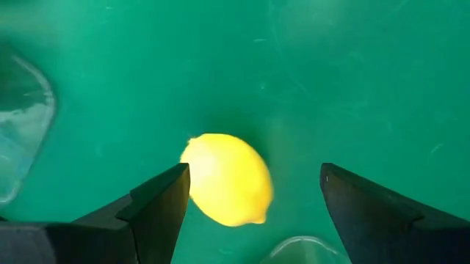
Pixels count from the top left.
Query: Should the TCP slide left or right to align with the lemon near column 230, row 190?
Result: left
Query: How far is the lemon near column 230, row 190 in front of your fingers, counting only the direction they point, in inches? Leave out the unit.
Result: 1.1
